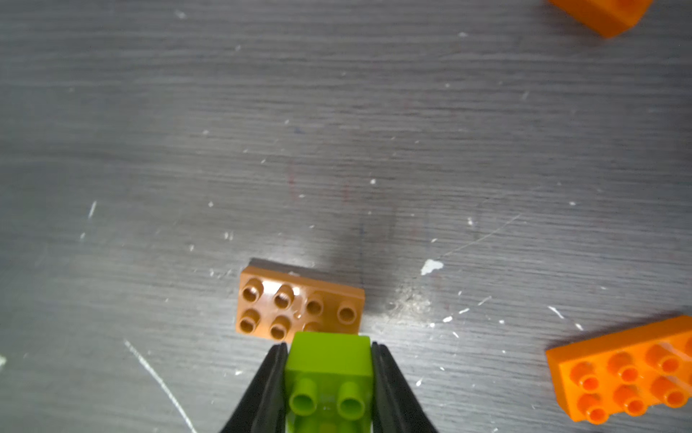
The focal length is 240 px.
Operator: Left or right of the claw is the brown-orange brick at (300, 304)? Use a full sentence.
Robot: Horizontally, the brown-orange brick at (300, 304) is offset from the gripper to the left.
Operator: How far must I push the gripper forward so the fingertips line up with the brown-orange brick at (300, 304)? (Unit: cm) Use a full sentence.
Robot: Counting only the direction the gripper points, the brown-orange brick at (300, 304) is ahead of the jaw tips by 2.4cm.
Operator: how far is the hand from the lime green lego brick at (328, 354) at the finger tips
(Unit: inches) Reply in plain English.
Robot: Straight-line range from the fingertips to the lime green lego brick at (328, 354): 0.5in.
